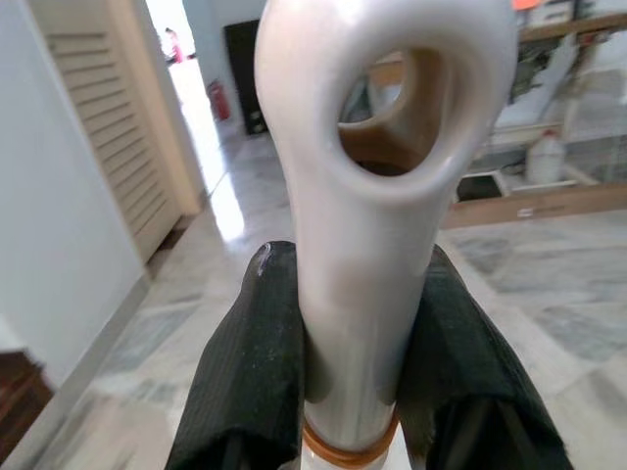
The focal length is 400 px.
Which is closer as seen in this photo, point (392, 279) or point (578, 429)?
point (392, 279)

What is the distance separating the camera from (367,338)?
66mm

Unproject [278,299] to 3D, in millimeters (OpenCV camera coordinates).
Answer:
(-7, 11, 69)

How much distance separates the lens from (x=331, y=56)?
0.062m

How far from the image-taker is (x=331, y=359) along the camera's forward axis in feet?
0.230

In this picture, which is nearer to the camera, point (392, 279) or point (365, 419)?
point (392, 279)

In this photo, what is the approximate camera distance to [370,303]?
0.062m

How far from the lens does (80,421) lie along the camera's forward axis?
1066 mm

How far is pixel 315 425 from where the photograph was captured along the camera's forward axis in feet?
0.273

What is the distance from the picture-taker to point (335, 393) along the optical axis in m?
0.074

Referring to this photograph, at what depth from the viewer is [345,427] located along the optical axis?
3.20 inches

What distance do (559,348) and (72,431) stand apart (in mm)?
1286

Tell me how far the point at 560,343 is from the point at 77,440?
1270 mm

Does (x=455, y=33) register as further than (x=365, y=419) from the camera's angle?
No

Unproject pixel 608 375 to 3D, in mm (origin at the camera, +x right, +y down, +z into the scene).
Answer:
(696, 334, 950)

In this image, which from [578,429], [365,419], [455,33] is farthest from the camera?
[578,429]

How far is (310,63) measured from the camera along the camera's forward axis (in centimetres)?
6.3

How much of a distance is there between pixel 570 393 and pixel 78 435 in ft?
3.997

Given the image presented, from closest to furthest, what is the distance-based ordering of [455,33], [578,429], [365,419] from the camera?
[455,33]
[365,419]
[578,429]

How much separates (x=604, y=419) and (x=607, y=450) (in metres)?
0.068

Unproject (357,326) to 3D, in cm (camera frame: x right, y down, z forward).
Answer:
(0.7, 1.5, 6.5)

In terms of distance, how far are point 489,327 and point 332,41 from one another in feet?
0.191
